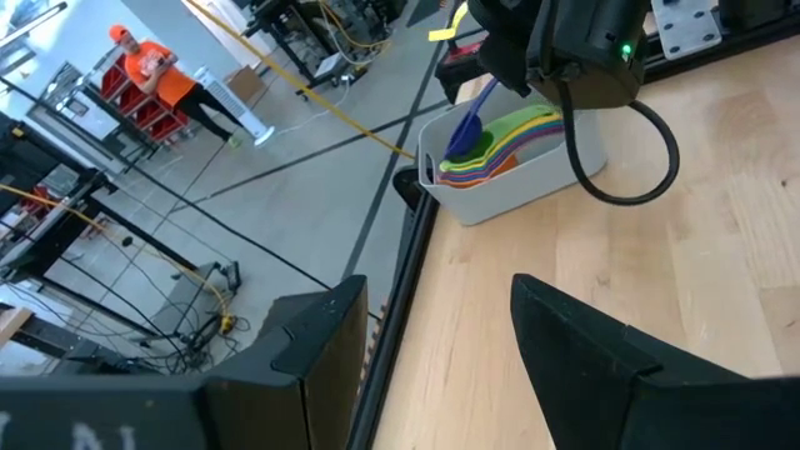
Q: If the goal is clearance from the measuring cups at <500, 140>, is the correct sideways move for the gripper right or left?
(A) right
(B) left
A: B
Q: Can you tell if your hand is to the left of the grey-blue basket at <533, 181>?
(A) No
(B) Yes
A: B
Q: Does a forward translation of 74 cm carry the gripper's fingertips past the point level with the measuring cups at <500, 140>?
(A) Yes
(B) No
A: A
